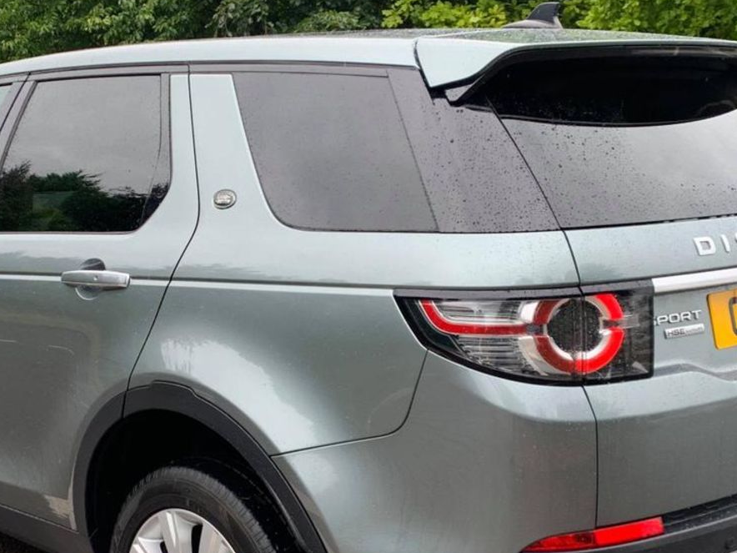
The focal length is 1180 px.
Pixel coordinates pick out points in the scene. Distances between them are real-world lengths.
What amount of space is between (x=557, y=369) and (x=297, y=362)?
564 mm

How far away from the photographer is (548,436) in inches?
90.3

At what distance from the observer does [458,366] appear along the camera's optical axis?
234 cm

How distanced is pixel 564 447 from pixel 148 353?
107cm

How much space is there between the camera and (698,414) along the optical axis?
247 cm

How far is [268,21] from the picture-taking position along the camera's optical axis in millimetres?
13695

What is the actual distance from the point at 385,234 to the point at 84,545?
1342 millimetres

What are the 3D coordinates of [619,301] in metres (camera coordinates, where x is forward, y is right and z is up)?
(2.40, 0.50, -0.05)

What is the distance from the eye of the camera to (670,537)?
2.44 meters

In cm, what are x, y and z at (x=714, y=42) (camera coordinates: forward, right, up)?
(299, 83, 56)

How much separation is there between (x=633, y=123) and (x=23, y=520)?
2018 millimetres

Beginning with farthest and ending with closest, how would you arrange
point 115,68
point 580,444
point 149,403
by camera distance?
point 115,68, point 149,403, point 580,444

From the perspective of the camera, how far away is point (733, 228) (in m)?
2.70

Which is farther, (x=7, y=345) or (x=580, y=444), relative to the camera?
(x=7, y=345)

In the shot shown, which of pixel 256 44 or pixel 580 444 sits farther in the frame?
pixel 256 44

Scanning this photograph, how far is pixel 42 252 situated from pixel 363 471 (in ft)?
4.23

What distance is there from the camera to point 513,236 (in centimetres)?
238

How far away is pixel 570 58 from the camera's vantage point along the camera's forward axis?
2.67 metres

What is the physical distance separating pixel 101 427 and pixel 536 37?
1.43m

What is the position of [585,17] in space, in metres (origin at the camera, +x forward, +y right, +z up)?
(12.36, 2.17, 2.60)

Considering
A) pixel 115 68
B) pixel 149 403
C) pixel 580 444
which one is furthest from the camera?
pixel 115 68

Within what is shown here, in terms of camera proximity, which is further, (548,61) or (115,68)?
(115,68)

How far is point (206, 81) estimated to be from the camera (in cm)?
306
